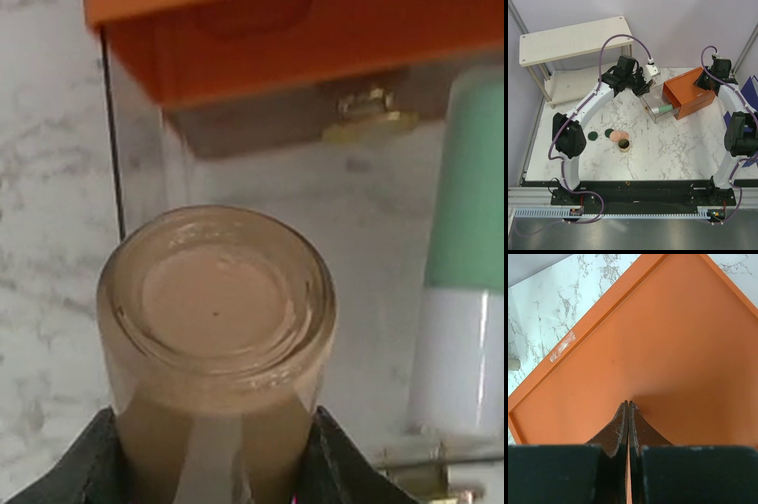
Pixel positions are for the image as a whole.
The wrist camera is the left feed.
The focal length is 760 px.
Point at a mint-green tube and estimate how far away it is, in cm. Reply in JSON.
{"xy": [483, 232], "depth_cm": 23.6}
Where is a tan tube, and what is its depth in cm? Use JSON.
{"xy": [216, 368], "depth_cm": 9.5}
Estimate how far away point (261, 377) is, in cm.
9.6
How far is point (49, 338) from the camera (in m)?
0.38
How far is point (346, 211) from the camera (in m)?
0.35
